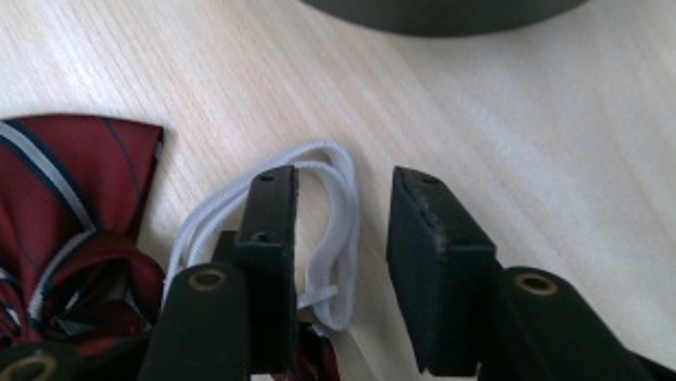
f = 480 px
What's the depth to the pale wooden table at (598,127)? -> 5.2 in
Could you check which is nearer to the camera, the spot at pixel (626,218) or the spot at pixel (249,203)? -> the spot at pixel (249,203)
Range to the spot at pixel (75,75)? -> 5.1 in
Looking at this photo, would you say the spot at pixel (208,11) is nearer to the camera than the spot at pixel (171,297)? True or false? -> false
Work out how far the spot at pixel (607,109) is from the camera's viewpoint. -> 5.2 in
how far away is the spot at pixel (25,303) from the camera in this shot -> 4.5 in
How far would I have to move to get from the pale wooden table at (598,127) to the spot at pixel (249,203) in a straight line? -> 3.9 in
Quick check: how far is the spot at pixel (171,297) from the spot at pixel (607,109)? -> 4.8 in
